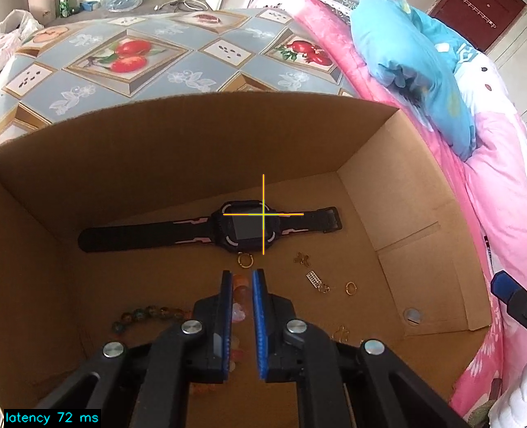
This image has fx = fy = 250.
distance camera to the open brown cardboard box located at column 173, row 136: 123mm
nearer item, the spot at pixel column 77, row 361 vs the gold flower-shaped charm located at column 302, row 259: the spot at pixel column 77, row 361
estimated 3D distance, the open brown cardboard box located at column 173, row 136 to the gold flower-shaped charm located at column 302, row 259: 150mm
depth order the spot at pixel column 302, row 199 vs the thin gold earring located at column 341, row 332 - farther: the spot at pixel column 302, row 199
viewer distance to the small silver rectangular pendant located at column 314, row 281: 214mm
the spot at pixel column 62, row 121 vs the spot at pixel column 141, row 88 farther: the spot at pixel column 141, row 88
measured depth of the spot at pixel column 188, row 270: 179mm
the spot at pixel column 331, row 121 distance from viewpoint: 173mm
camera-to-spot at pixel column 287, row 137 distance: 173mm
